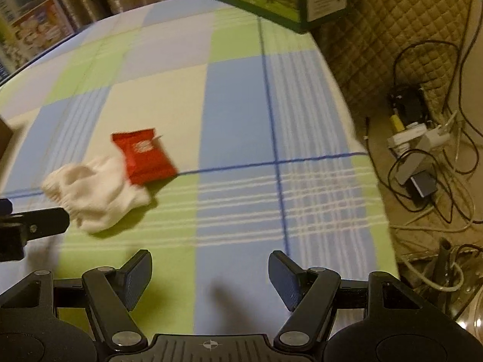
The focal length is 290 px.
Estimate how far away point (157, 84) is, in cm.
36.2
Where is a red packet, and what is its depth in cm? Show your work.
Pixel: (148, 163)
Endpoints: (126, 162), (161, 147)
Span in the image = sqrt((161 - 126)^2 + (162 - 147)^2) = 38 px
True span: about 3.8 cm
Depth = focal length * true span / span in the image = 290 * 3.8 / 38 = 29.0 cm
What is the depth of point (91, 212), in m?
0.24
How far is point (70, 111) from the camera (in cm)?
38.0
